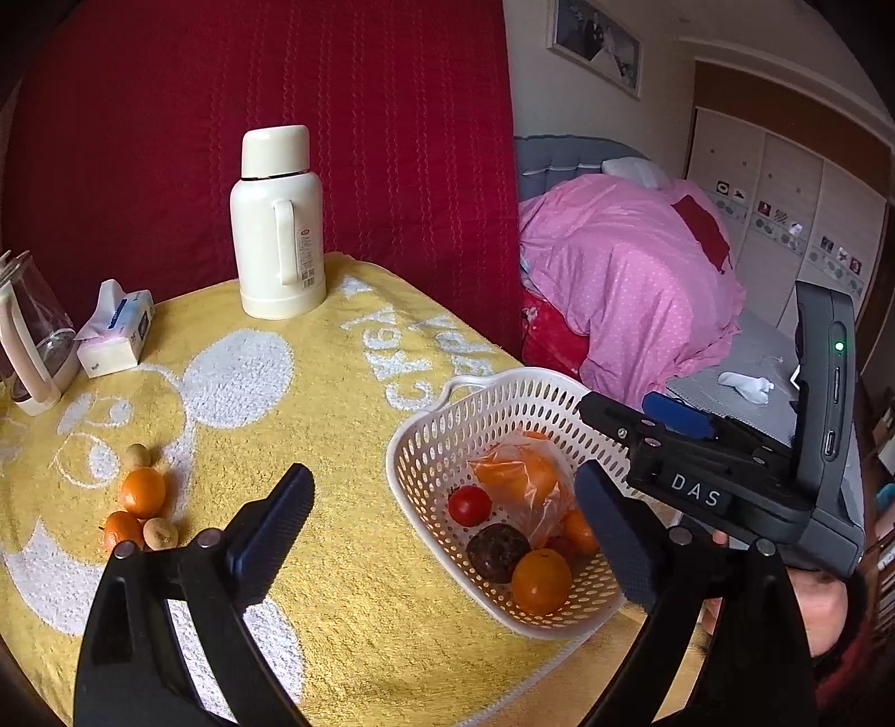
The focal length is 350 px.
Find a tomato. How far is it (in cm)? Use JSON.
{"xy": [470, 505], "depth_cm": 21.7}
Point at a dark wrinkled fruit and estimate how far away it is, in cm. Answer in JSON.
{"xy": [497, 551], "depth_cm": 19.0}
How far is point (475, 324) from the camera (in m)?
1.21
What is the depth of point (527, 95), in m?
1.22
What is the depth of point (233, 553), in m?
0.06
